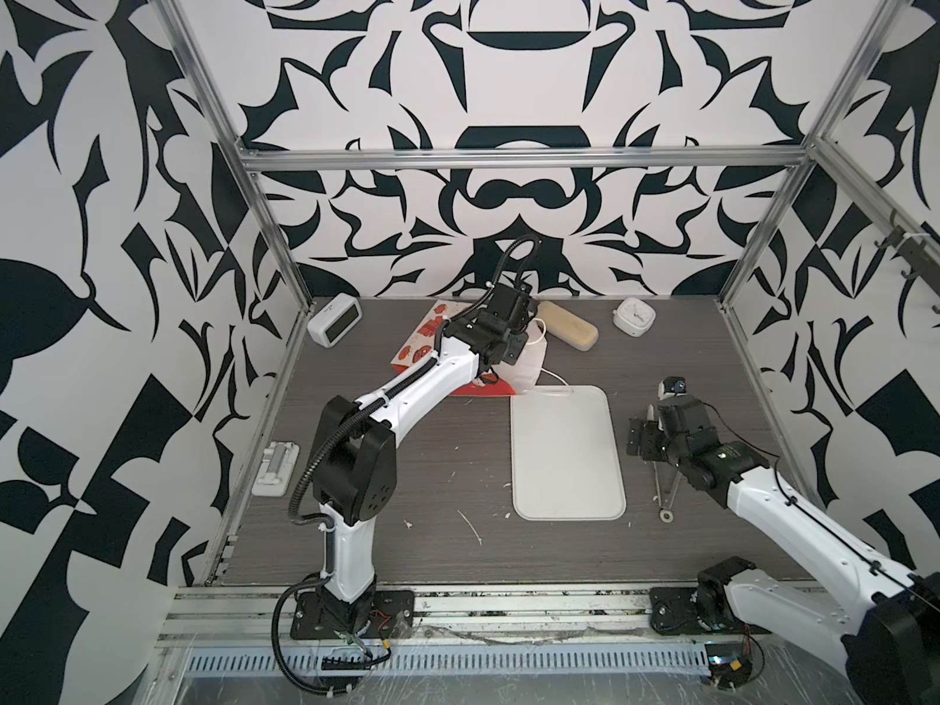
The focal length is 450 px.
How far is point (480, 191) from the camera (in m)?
1.032
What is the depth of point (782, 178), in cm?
99.8
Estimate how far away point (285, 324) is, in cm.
119.7
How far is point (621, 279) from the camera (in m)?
1.240
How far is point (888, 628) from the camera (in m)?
0.392
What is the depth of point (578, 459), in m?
0.933
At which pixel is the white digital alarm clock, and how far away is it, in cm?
(338, 318), 109.5 cm
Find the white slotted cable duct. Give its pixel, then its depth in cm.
(554, 657), 71.5 cm
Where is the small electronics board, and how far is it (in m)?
(729, 665), 0.710 m
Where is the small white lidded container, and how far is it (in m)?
(634, 316), 1.148 m
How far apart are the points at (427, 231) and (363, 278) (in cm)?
24.4
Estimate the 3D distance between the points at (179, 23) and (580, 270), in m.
0.956
